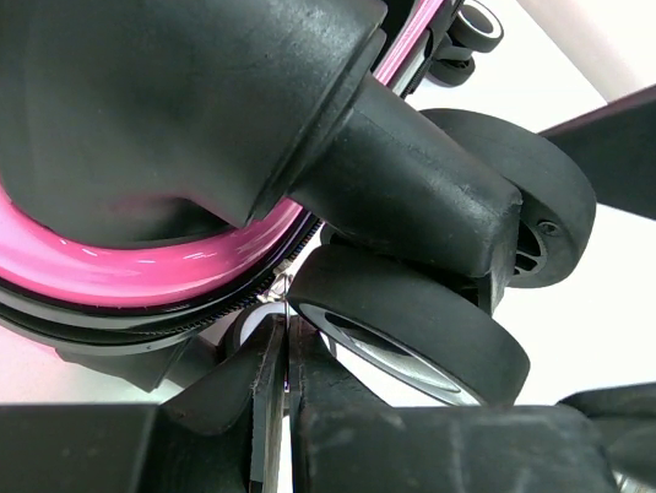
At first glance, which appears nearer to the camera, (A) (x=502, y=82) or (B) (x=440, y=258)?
(B) (x=440, y=258)

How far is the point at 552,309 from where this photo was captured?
14.26 inches

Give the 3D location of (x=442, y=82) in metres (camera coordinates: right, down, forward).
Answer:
(0.094, -0.135, 0.405)

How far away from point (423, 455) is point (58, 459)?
24mm

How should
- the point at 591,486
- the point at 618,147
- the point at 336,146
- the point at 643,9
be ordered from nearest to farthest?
the point at 591,486 → the point at 336,146 → the point at 618,147 → the point at 643,9

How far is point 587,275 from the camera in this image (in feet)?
1.290

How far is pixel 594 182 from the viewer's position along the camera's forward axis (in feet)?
0.508

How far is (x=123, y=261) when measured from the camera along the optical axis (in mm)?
96

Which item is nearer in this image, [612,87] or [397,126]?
[397,126]

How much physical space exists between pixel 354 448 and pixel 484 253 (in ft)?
0.188

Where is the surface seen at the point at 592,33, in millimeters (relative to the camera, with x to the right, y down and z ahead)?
(275, -221, 519)

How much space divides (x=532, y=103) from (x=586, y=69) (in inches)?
4.43

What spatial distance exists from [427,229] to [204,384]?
50 mm

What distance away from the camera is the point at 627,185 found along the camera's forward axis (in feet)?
0.501

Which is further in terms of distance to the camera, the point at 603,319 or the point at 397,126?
the point at 603,319

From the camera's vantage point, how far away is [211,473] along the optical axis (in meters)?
0.048

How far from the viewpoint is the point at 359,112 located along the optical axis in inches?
2.88

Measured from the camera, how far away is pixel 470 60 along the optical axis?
418 millimetres

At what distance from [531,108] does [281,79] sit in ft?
1.438

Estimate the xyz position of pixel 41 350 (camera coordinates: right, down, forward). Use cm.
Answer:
(-13.6, 4.9, 21.8)

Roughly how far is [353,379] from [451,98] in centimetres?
35.7

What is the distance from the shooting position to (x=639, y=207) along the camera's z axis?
0.156 m

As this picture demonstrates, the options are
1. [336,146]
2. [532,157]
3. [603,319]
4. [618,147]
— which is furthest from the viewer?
[603,319]
